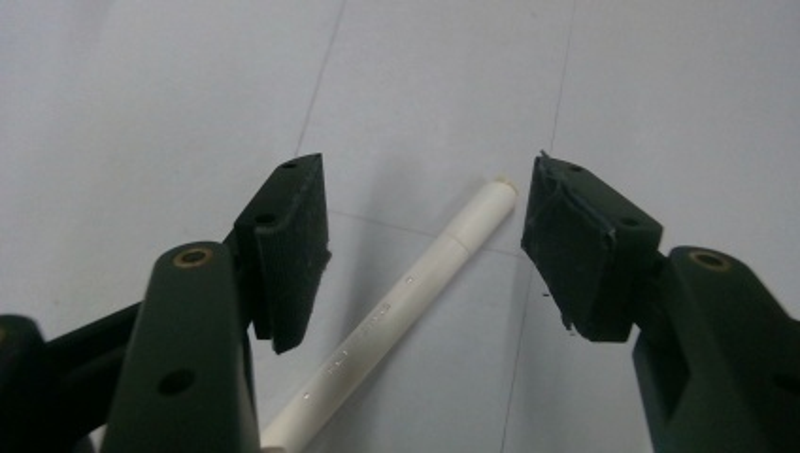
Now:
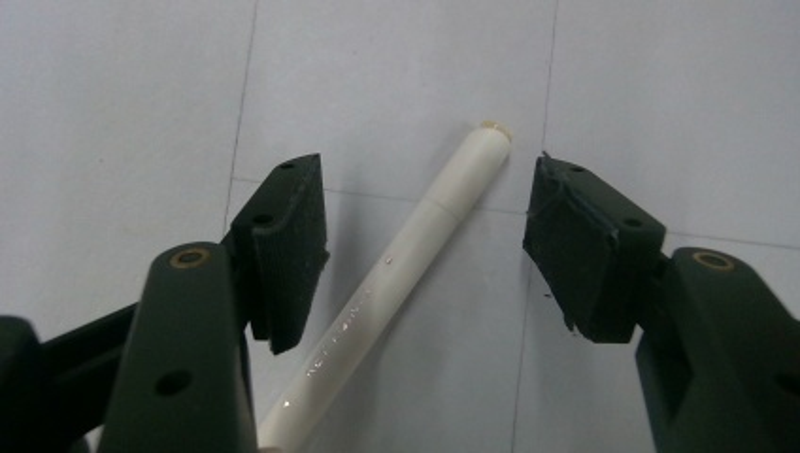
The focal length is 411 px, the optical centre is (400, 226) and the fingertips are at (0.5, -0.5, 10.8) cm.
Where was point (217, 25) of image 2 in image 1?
[289, 78]
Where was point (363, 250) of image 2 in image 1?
[386, 271]
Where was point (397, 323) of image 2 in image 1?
[407, 338]
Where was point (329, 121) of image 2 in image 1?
[369, 163]
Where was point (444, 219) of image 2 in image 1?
[458, 250]
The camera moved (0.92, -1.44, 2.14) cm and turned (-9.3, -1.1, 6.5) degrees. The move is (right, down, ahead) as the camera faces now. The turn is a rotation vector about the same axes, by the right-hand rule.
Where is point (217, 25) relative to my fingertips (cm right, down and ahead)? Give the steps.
In image 1: (289, 78)
Lens distortion: small
With the camera's turn undone = (289, 78) rotated by (9.3, 1.1, -6.5) degrees = (269, 13)
Disparity in x = 269 - 217 = 52 px
Pixels from centre = 269 - 400 = -131 px
Depth = (focal length * move right - pixels from centre * move ahead) / disparity = (411 * 0.92 - (-131) * 2.14) / 52 = (378.12 - (-280.34)) / 52 = 658.46 / 52 = 12.7 cm
Right of the camera = (x - centre x) * depth / focal length = (217 - 400) * 12.7 / 411 = -5.7 cm
Down from the camera = (y - centre y) * depth / focal length = (25 - 226) * 12.7 / 411 = -6.2 cm
Offset = (right, down, depth) - fingertips = (-5.7, -6.2, 12.7) - (0.5, -0.5, 10.8) = (-6.2, -5.7, 1.9) cm
Between the fingers? no
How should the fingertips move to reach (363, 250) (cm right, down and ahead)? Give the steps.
In image 1: (386, 271)
Lens distortion: small
With the camera's turn undone = (386, 271) rotated by (9.3, 1.1, -6.5) degrees = (395, 205)
Disparity in y = 205 - 250 = -45 px
Pixels from centre = 205 - 226 = -21 px
Depth = (focal length * move down - pixels from centre * move ahead) / disparity = (411 * (-1.44) - (-21) * 2.14) / (-45) = (-591.84 - (-44.94)) / (-45) = -546.9 / (-45) = 12.2 cm
Right of the camera = (x - centre x) * depth / focal length = (363 - 400) * 12.2 / 411 = -1.1 cm
Down from the camera = (y - centre y) * depth / focal length = (250 - 226) * 12.2 / 411 = 0.7 cm
Offset = (right, down, depth) - fingertips = (-1.1, 0.7, 12.2) - (0.5, -0.5, 10.8) = (-1.6, 1.2, 1.4) cm
Between the fingers? maybe
